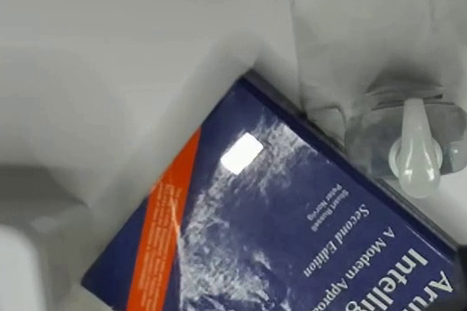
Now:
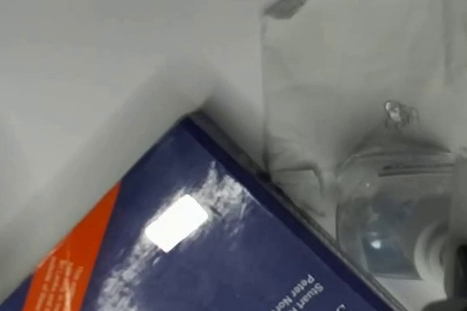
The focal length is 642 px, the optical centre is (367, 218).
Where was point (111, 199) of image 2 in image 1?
[196, 139]
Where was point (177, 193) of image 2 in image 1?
[240, 132]
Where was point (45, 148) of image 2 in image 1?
[145, 106]
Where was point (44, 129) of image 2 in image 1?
[143, 93]
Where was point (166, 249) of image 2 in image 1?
[236, 172]
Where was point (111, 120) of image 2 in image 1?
[189, 82]
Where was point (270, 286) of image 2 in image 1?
[310, 194]
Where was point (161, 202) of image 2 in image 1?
[230, 139]
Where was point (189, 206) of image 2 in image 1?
[249, 141]
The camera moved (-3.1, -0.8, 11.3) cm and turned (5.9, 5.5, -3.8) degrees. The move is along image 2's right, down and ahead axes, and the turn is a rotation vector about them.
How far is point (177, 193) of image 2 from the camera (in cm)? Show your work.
Match in image 1: (240, 132)
Lens distortion: small
Corrected for the turn = (240, 132) rotated by (-5.9, -5.5, 3.8) degrees = (180, 187)
Parallax in y = 187 - 193 = -6 px, too small to triangulate
Depth by eye ≈ 28.0 cm
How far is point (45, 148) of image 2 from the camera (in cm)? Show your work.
Match in image 1: (145, 106)
Lens distortion: small
Corrected for the turn = (145, 106) rotated by (-5.9, -5.5, 3.8) degrees = (83, 153)
Parallax in x = 83 - 45 = 38 px
Pixels from centre = 83 - 367 = -284 px
Depth = (focal length * move right - pixels from centre * move ahead) / parallax = (642 * (-3.1) - (-284) * 11.3) / 38 = (-1990.2 - (-3209.2)) / 38 = 1219 / 38 = 32.1 cm
